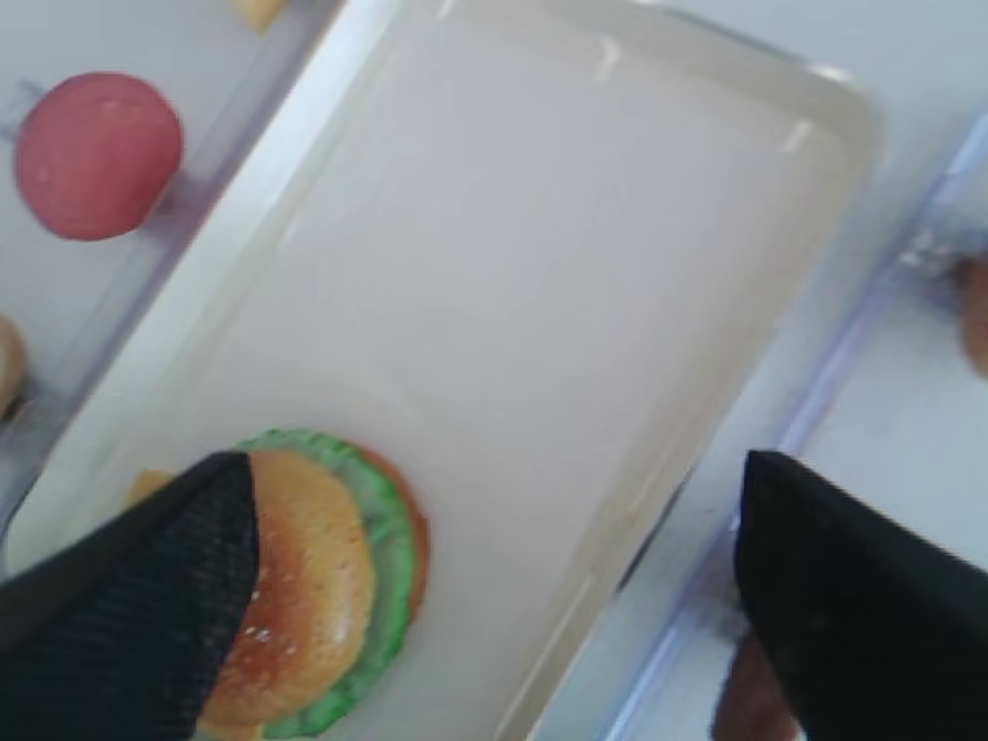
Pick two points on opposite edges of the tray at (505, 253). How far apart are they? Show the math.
Physical size ≈ 24.5 cm
Opposite edges: (223, 199), (683, 477)
Size in the image = √((683 - 223)² + (477 - 199)²) = 537 px
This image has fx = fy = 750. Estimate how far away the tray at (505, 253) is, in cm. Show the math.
Depth = focal length · physical size / size in the image = 750 · 24.5 / 537 = 34.2 cm
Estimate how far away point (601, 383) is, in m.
0.322
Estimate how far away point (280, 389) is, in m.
0.360
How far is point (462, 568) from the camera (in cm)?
32.3
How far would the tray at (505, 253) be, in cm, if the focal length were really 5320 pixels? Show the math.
Depth = focal length · physical size / size in the image = 5320 · 24.5 / 537 = 242.7 cm
